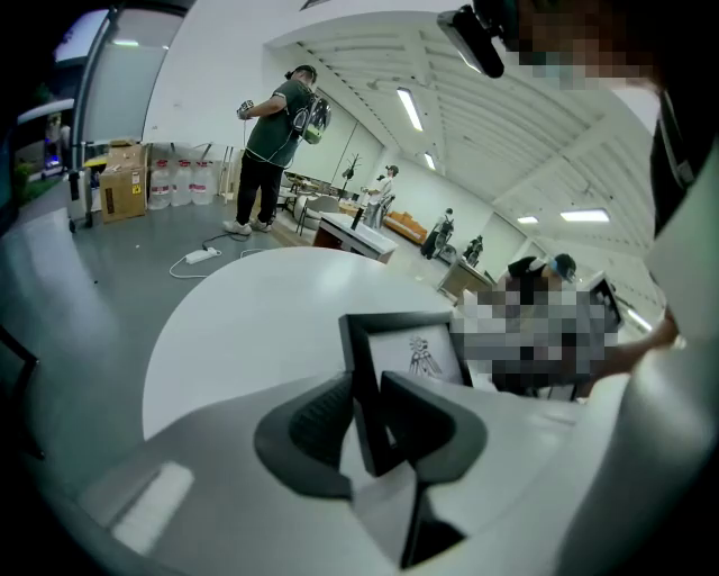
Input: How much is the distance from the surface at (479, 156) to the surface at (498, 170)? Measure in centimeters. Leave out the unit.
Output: 51.5
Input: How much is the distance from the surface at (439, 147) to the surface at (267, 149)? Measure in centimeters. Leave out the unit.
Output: 396.7
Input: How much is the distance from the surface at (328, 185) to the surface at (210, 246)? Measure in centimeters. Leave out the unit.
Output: 389.4
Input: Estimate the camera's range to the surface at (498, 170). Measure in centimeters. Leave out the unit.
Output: 267.8
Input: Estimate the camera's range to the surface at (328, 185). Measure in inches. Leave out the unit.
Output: 162.1
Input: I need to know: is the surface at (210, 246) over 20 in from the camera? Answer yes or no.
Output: Yes
